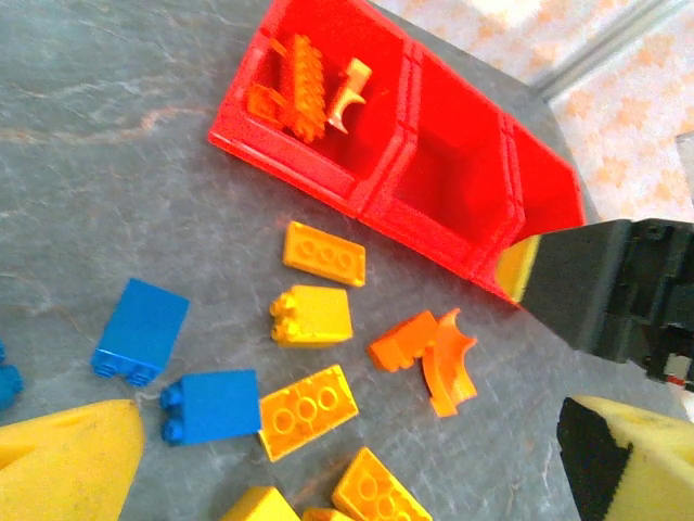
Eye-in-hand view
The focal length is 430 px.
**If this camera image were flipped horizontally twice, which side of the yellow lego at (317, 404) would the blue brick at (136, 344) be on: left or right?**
Left

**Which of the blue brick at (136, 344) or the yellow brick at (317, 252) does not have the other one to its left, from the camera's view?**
The blue brick

